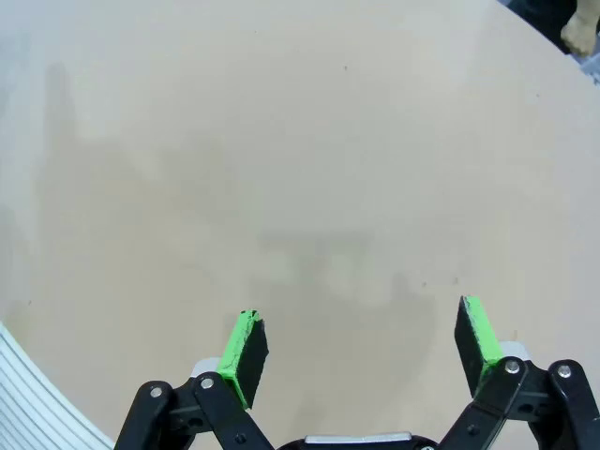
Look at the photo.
* **distance camera to the spot at 476,293:** 246 mm
* **distance from camera to the spot at 235,314:** 243 mm
* **distance between the spot at 235,314 and the spot at 575,217:** 323 mm
* **deeper object, the spot at 360,215 vs the spot at 570,397:** the spot at 360,215
